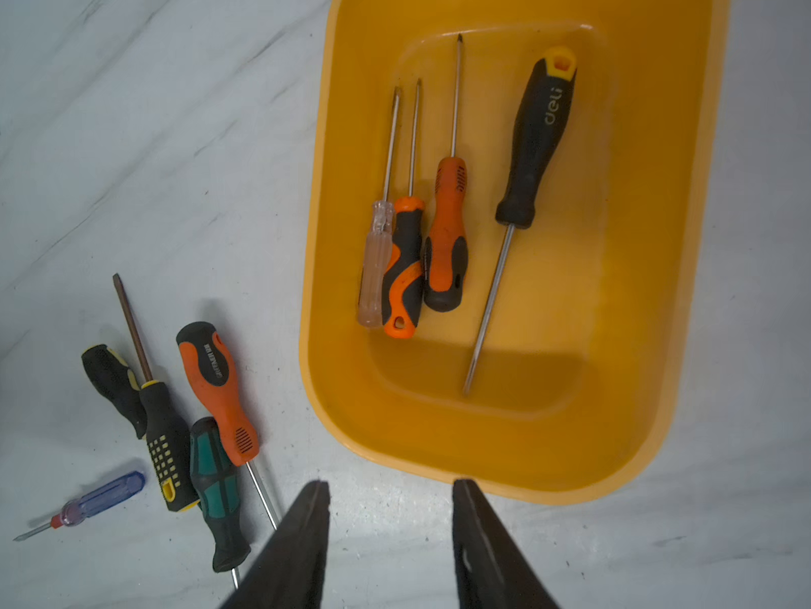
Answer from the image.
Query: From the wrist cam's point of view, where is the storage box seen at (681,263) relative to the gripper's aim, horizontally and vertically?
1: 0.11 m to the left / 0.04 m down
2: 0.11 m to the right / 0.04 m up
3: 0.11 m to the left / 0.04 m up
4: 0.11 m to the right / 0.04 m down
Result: 2
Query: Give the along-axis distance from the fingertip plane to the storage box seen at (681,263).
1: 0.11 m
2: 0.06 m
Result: 2
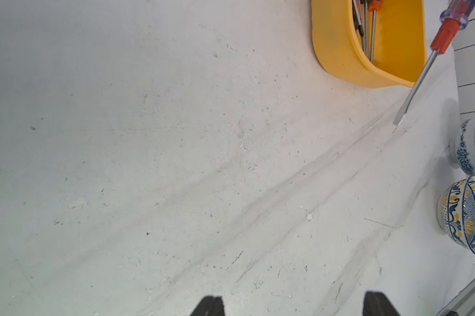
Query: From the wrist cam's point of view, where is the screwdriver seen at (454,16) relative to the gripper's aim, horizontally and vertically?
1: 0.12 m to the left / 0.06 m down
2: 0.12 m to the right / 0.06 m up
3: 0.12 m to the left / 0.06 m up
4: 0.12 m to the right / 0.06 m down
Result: 2
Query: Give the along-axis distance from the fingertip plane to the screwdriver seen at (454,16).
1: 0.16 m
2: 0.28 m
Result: 1
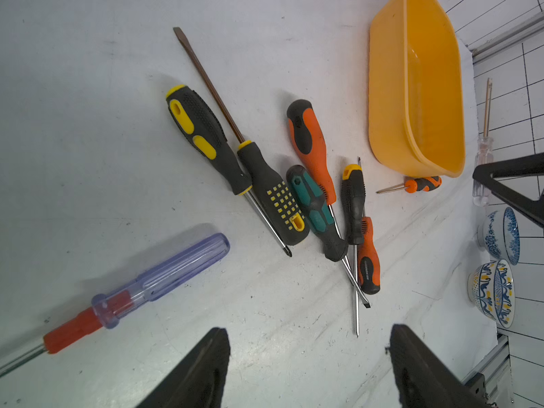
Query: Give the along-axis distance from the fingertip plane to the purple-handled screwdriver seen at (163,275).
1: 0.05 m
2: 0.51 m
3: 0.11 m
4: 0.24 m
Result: 1
